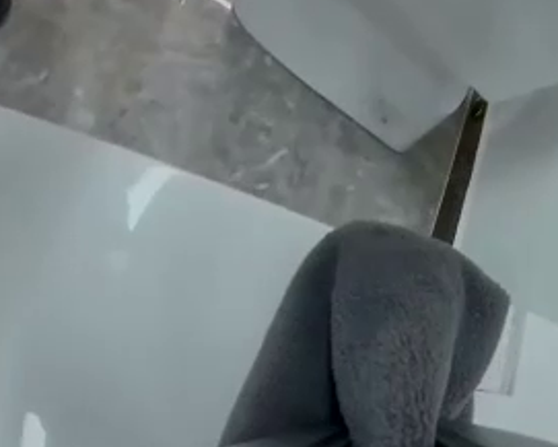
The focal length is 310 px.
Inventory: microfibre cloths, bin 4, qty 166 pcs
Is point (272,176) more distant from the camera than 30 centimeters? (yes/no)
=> yes
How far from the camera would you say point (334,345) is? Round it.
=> 9 centimeters
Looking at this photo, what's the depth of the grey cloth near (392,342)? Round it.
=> 8 centimeters
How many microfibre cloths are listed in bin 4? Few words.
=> 166 pcs
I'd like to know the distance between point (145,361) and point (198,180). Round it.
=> 6 centimeters
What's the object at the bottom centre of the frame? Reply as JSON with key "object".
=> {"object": "grey cloth"}
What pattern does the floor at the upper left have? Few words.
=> mottled, stone-like
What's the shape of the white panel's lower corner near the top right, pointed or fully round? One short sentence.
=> It comes to a blunt pointed corner.
